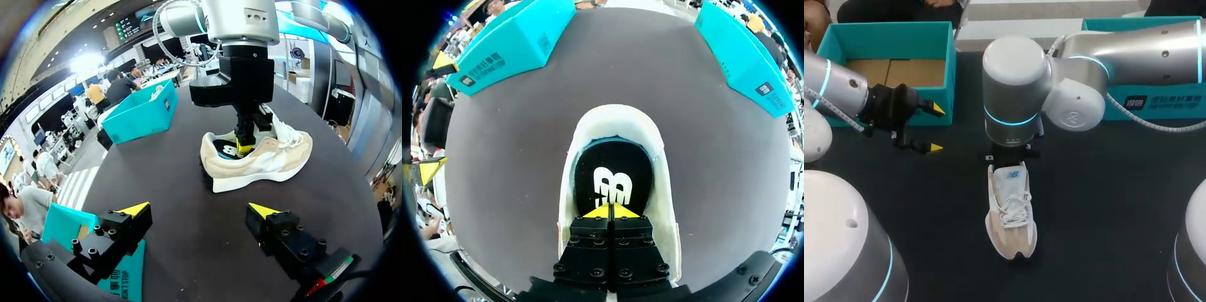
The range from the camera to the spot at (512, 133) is 188mm.
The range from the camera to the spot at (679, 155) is 175mm.
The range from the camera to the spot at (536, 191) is 176mm.
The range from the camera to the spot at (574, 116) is 186mm.
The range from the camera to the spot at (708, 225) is 160mm.
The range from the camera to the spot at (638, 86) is 188mm.
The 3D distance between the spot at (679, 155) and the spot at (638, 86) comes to 123mm.
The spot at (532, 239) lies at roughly 167mm from the camera.
